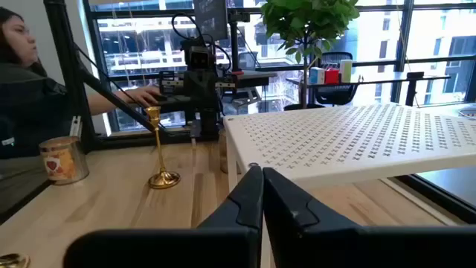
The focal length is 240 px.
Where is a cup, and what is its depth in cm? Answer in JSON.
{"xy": [60, 150], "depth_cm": 50.4}
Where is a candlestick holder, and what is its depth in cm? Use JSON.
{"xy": [164, 179], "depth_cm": 51.0}
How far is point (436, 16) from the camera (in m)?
3.465
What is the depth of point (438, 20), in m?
3.485
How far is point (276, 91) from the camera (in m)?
3.381
